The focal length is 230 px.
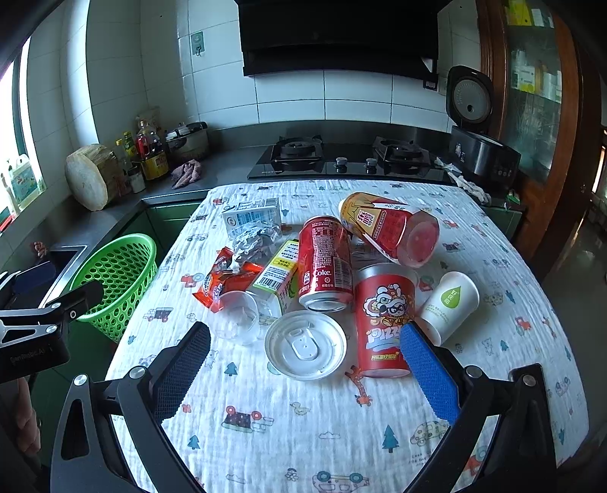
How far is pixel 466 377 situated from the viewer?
60mm

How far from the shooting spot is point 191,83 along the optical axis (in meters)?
0.838

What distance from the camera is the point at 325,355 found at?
0.846ft

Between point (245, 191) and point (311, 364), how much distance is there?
1.661 ft

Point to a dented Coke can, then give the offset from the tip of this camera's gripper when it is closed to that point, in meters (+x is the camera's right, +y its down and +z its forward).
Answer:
(325,264), offset (0.024, -0.030, 0.126)

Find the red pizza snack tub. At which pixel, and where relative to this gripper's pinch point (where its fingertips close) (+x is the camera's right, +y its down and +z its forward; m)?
(383, 322), offset (0.080, 0.028, 0.089)

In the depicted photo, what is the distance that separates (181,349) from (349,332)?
0.236 metres

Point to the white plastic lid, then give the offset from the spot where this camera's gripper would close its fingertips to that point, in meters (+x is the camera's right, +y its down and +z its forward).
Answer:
[305, 345], offset (0.003, 0.068, 0.136)

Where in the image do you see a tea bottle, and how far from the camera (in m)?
(391, 228), 0.233 m

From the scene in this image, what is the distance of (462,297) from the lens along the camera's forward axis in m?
0.229

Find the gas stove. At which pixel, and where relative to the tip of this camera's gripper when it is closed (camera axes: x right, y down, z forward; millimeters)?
(342,157), offset (134, -382, 616)

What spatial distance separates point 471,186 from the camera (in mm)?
620

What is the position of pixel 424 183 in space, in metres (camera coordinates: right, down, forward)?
(0.373, -0.229, 0.619)

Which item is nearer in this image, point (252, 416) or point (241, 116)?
point (252, 416)

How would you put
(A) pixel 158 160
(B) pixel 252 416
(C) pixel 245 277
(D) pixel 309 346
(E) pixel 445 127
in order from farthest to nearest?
(E) pixel 445 127 > (A) pixel 158 160 > (C) pixel 245 277 > (D) pixel 309 346 > (B) pixel 252 416

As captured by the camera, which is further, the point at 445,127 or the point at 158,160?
the point at 445,127

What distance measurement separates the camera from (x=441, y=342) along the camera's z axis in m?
0.220

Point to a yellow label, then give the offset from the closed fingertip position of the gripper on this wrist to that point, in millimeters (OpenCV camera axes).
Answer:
(279, 277), offset (-30, -13, 160)

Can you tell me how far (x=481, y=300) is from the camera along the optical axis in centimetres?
29.0

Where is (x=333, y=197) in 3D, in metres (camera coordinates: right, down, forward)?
(0.076, -0.150, 0.558)

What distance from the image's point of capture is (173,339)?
28.0 centimetres

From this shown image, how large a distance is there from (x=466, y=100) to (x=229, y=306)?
45.37 inches

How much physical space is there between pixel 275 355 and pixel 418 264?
193 mm
